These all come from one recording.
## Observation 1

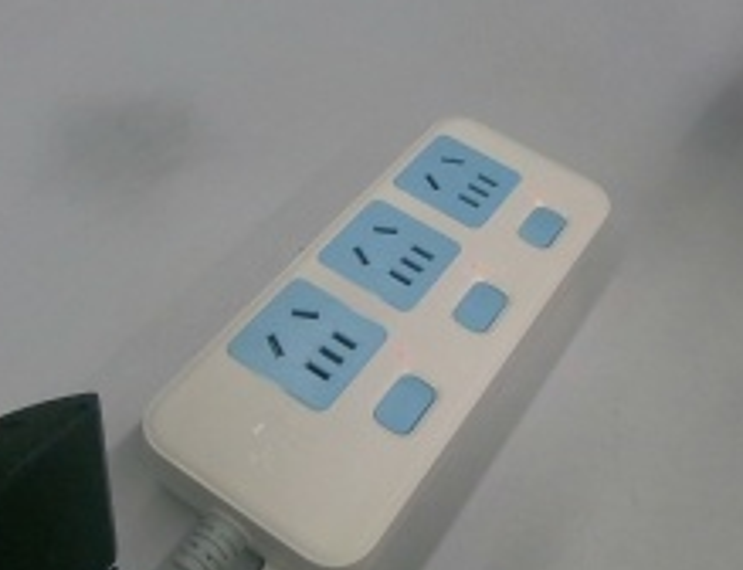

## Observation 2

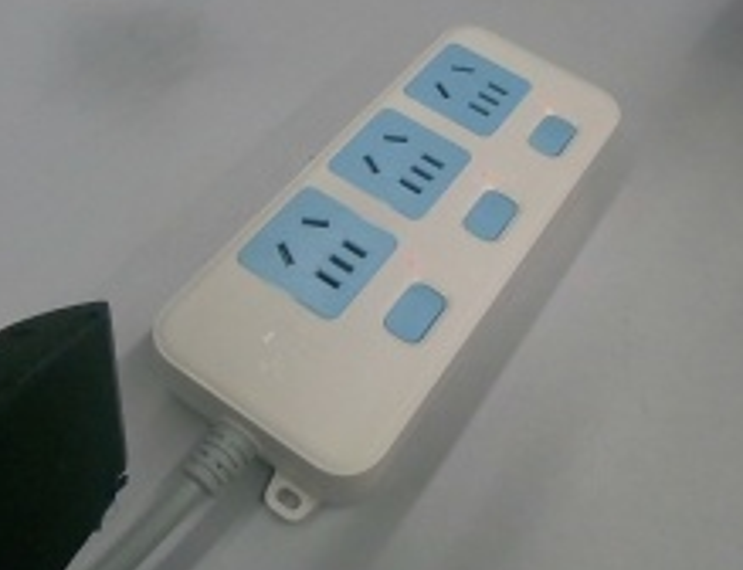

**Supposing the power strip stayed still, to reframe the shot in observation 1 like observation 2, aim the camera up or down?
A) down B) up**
A

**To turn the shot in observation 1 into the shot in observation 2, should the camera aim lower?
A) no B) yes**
B

